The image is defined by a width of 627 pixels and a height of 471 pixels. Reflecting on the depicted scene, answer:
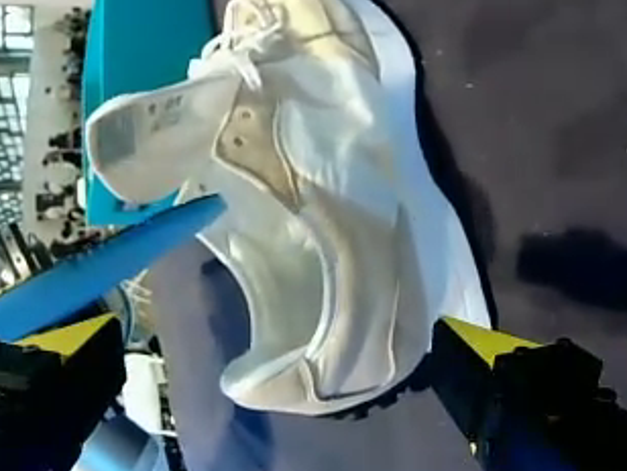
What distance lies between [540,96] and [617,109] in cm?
3.8

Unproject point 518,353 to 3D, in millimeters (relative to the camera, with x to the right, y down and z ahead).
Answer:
(45, 27, 84)

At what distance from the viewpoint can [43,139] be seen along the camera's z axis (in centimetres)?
571.7

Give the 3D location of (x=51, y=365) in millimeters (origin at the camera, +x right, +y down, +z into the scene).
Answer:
(-52, 29, 73)

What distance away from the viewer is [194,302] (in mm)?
607

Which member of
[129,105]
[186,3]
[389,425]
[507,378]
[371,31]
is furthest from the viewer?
[186,3]

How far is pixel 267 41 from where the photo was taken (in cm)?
20.6

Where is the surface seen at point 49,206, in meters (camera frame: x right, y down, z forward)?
(-4.159, -0.322, 5.874)

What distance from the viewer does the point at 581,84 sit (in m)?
0.144

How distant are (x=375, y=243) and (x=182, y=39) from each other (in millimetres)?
388

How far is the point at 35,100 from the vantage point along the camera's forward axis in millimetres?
5543

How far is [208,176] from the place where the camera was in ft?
0.709

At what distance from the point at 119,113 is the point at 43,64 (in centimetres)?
728.2

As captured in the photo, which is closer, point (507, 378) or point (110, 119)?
point (507, 378)

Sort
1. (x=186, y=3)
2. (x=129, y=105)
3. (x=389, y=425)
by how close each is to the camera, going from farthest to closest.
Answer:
(x=186, y=3)
(x=389, y=425)
(x=129, y=105)

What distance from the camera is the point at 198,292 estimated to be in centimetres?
58.2

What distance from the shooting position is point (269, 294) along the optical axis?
224 mm

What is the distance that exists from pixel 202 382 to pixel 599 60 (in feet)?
2.093

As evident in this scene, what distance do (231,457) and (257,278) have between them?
0.456 metres

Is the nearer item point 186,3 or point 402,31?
point 402,31

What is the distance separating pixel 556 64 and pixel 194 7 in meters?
0.453

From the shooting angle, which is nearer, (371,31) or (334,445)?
(371,31)

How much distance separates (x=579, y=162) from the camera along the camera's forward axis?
152 millimetres
